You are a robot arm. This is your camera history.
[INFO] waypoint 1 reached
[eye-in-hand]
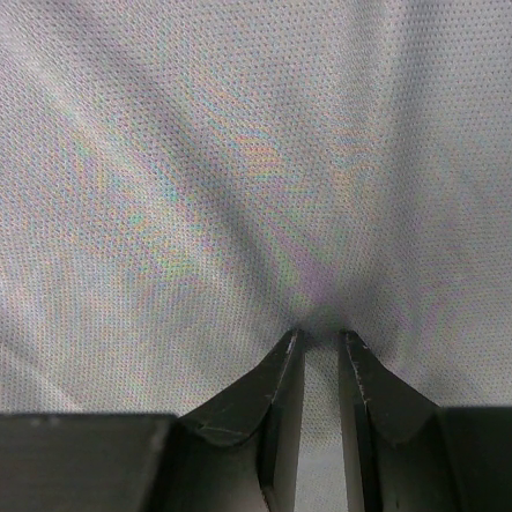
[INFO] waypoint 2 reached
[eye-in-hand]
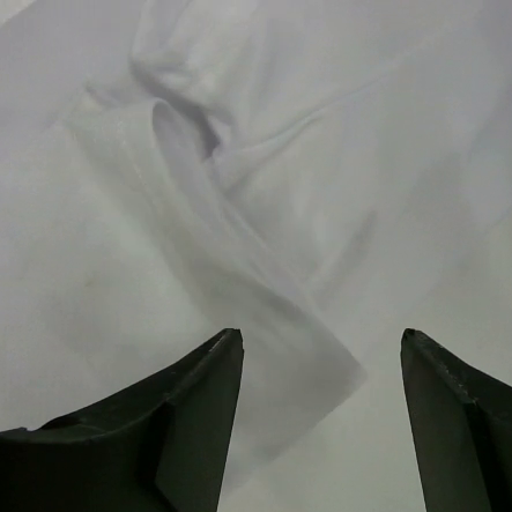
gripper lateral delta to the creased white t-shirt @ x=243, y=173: left by 1.2 inches
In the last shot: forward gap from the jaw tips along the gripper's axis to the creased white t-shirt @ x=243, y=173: 2.4 inches
